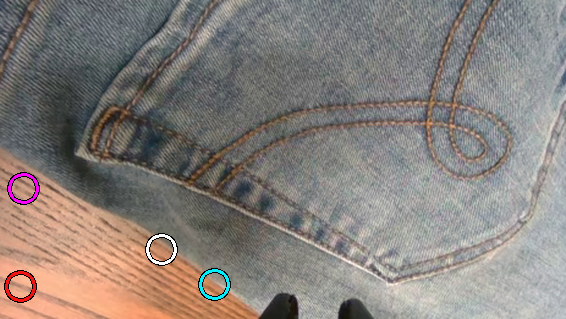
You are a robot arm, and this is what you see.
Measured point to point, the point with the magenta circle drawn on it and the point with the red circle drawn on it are 4.1 cm apart.
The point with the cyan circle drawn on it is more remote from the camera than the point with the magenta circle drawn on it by 2.8 cm.
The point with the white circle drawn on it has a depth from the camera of 15.9 cm.
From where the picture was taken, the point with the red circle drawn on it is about 15.5 cm away.
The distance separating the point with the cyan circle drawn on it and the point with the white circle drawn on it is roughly 2.7 cm.
